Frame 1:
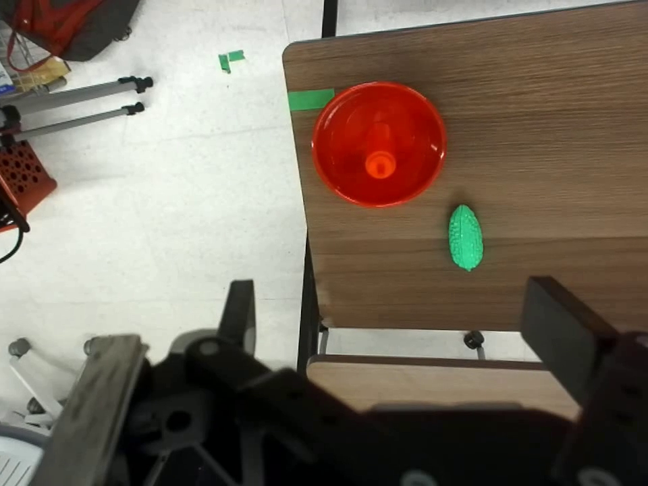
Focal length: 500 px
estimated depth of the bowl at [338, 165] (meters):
0.65
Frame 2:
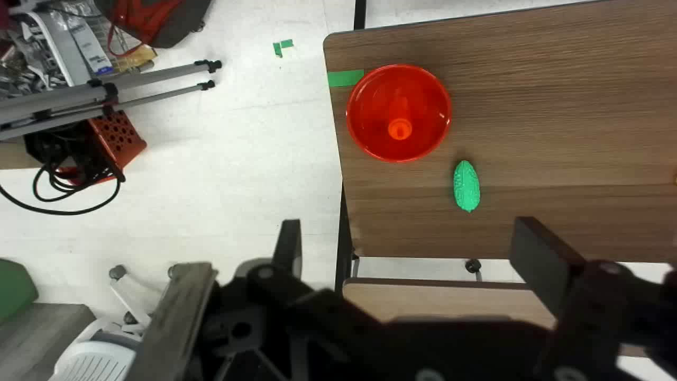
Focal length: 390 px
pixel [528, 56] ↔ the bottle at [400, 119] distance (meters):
0.21
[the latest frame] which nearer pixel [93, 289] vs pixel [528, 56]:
pixel [528, 56]
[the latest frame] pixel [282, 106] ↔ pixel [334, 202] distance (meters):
0.48
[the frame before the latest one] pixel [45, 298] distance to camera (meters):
1.97
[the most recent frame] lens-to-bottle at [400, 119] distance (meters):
0.57
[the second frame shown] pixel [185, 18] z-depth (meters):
1.28
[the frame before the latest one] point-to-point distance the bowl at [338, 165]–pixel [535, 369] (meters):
0.47
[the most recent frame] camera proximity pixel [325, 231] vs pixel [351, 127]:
pixel [351, 127]
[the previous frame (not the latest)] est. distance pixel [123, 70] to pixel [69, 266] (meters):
0.84
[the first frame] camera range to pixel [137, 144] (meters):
1.54
